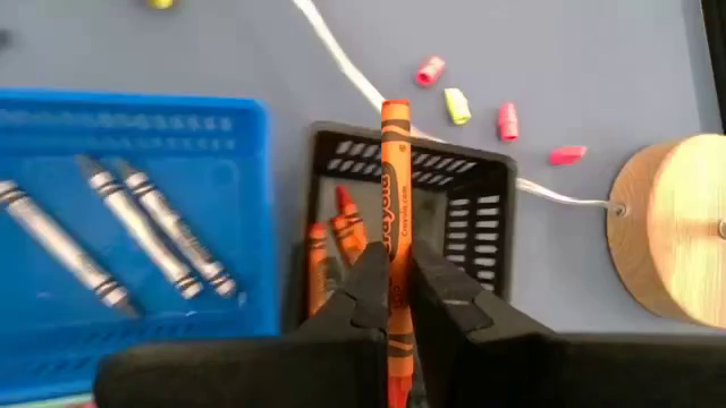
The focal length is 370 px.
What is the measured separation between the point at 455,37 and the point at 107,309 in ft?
0.87

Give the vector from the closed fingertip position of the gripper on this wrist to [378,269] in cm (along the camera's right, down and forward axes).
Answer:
(-0.7, -0.3, -2.4)

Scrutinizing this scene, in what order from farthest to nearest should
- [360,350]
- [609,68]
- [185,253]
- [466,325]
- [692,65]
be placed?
[692,65] > [609,68] > [185,253] > [466,325] > [360,350]

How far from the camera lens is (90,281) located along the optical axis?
0.18 meters

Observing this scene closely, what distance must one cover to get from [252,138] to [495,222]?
5.19 inches

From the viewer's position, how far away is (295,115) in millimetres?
221

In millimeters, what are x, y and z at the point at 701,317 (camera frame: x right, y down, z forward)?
(231, 78, 249)

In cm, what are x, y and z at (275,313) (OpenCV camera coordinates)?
(-3.6, 4.6, 15.4)

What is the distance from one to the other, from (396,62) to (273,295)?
168 millimetres

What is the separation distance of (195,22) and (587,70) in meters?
0.28

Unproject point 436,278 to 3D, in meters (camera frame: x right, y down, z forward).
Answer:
(0.016, 0.016, 0.080)

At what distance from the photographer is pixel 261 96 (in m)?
0.22

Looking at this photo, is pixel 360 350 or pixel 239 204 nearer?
pixel 360 350

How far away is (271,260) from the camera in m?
0.15

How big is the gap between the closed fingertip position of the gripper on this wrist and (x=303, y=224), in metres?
0.07

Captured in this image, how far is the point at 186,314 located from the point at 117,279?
3.9 cm

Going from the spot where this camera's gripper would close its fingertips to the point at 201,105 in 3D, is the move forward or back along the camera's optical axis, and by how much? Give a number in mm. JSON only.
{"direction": "forward", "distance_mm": 44}

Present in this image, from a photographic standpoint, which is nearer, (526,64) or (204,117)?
(204,117)

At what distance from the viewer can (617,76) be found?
11.48 inches

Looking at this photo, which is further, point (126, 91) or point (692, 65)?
point (692, 65)

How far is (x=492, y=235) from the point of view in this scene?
0.651ft

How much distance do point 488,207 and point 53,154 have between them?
225 mm

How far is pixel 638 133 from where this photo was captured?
11.48 inches

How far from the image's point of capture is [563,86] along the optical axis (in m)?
0.28

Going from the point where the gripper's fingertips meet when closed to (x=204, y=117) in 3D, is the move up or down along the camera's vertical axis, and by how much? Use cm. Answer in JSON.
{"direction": "up", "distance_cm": 5.7}

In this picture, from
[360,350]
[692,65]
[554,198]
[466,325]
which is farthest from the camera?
[692,65]

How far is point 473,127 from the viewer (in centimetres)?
25.2
